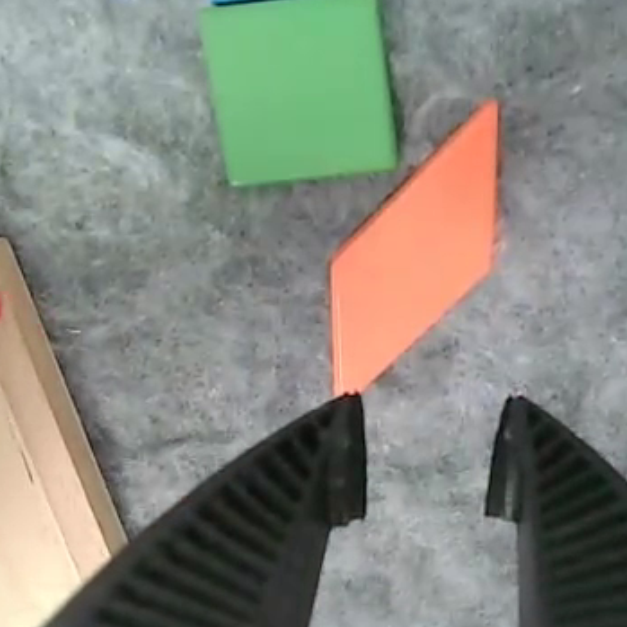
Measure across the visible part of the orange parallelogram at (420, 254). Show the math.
Physical size ≈ 2.6 cm
Edge pixels: (378, 212), (462, 296)
Apparent size = √((462 − 378)² + (296 − 212)²) = 119 px
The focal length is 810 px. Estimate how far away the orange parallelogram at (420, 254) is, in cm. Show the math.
Distance from the camera = focal length × physical size ÷ apparent size = 810 × 2.6 ÷ 119 = 17.7 cm
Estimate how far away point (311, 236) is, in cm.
18.1
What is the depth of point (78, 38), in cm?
17.4
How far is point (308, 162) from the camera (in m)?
0.168
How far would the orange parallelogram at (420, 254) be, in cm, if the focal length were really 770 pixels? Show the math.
Distance from the camera = focal length × physical size ÷ apparent size = 770 × 2.6 ÷ 119 = 16.8 cm
